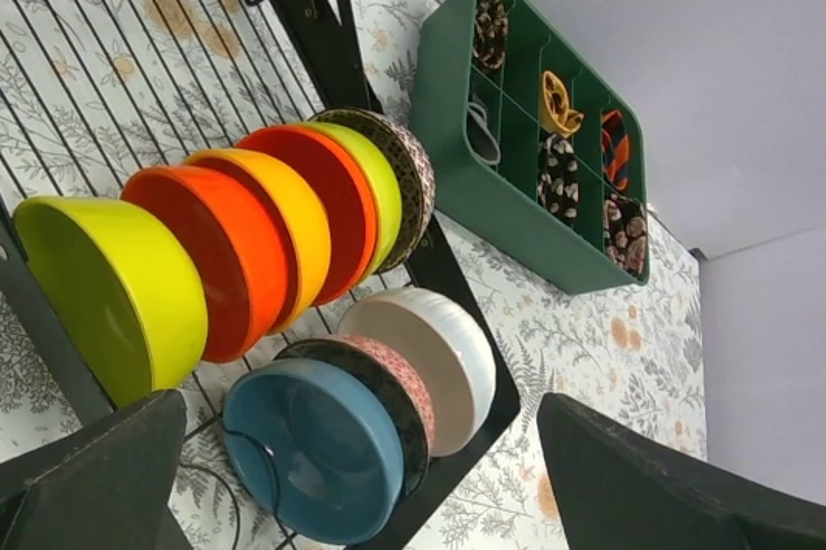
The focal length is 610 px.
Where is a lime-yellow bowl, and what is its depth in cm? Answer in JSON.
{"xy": [121, 284], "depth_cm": 24.7}
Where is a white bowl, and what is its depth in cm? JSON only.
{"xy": [414, 319], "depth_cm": 37.2}
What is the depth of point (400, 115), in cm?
57.0
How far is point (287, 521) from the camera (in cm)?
37.6
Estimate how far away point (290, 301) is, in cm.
33.1
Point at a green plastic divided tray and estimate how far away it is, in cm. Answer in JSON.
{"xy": [493, 199], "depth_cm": 53.7}
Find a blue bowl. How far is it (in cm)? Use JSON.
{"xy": [324, 428], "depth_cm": 37.2}
